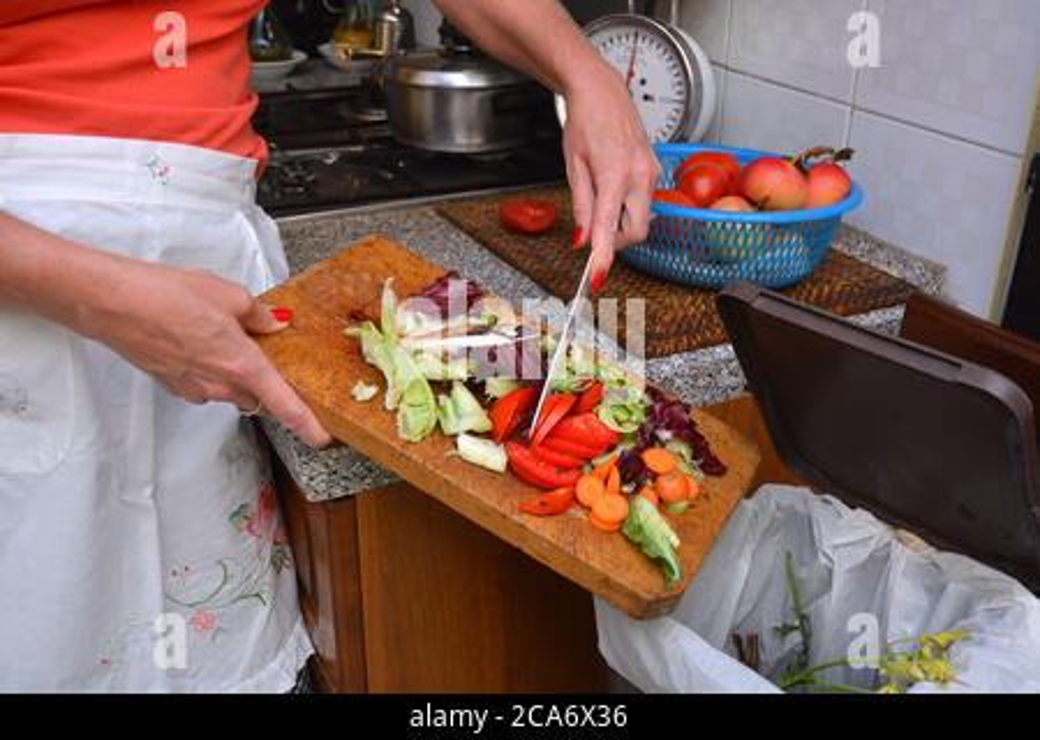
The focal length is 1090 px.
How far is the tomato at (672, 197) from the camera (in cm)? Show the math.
Edge pixels: (653, 197), (695, 203)
Physical size ≈ 4.3 cm
Size in the image = sqrt((695 - 653)^2 + (203 - 197)^2) = 42 px
Distance from the camera = focal length * physical size / size in the image = 1090 * 4.3 / 42 = 111.6 cm
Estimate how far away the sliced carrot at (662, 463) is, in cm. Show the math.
Edge pixels: (642, 460), (678, 460)
Physical size ≈ 2.8 cm
Size in the image = 678 - 642 = 36 px
Distance from the camera = focal length * physical size / size in the image = 1090 * 2.8 / 36 = 84.8 cm
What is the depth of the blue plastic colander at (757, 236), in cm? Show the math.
Edge pixels: (652, 204), (860, 204)
Physical size ≈ 20.8 cm
Size in the image = 860 - 652 = 208 px
Distance from the camera = focal length * physical size / size in the image = 1090 * 20.8 / 208 = 109.0 cm
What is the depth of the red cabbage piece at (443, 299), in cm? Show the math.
Edge pixels: (441, 316), (477, 282)
Physical size ≈ 4.4 cm
Size in the image = sqrt((477 - 441)^2 + (316 - 282)^2) = 50 px
Distance from the camera = focal length * physical size / size in the image = 1090 * 4.4 / 50 = 95.9 cm
